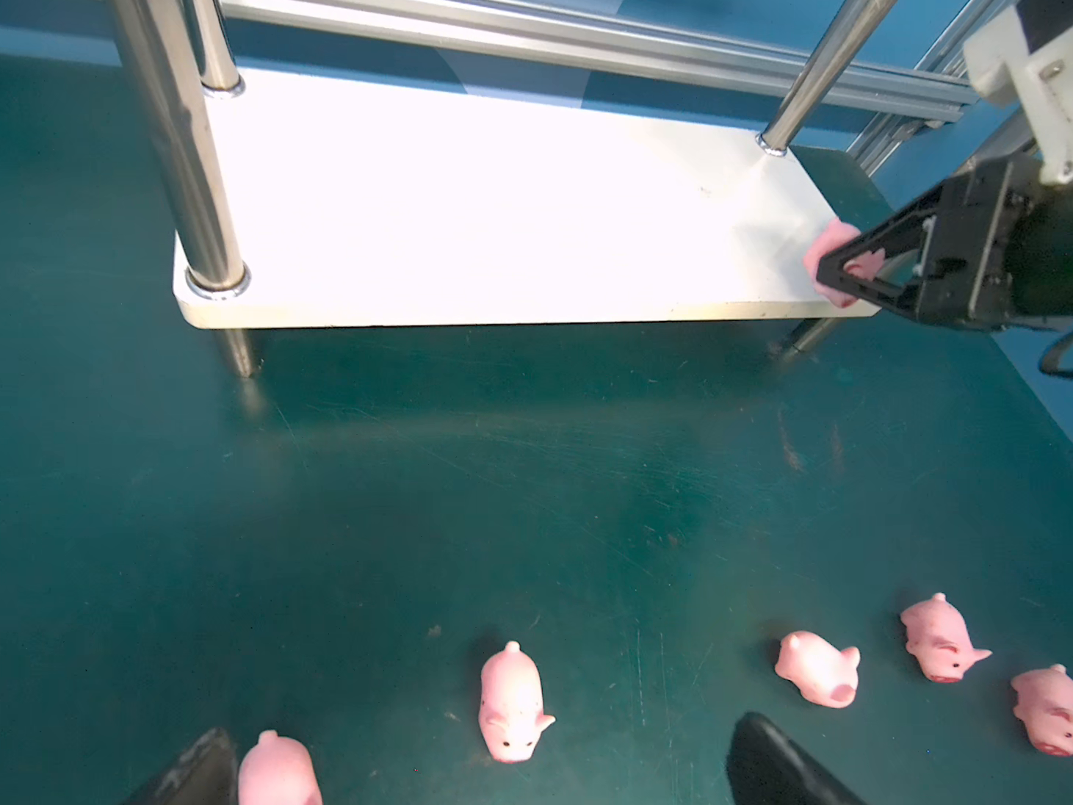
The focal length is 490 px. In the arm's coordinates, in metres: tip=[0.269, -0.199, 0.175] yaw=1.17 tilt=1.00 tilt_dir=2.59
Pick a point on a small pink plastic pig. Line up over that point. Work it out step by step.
Small pink plastic pig: at (1049, 709)
Where the gripper would land: (392, 756)
Offset right in the image ≈ 0.403 m
Offset up in the image ≈ 0.021 m
Image right, in the arm's axes = (cos(yaw), sin(yaw)) = (cos(1.17), sin(1.17)) = (0.390, 0.921)
Image up, in the arm's axes = (-sin(yaw), cos(yaw)) = (-0.921, 0.390)
Move = offset right × image right + offset up × image up = 0.403 × (0.390, 0.921) + 0.021 × (-0.921, 0.390) = (0.138, 0.379) m
Target = tip + move = (0.269, -0.199) + (0.138, 0.379) = (0.407, 0.180) m
Distance to move = √(0.138² + 0.379²) = 0.403 m
Lined up before the move (within 0.02 m)? 0.403 ≥ 0.02, so no
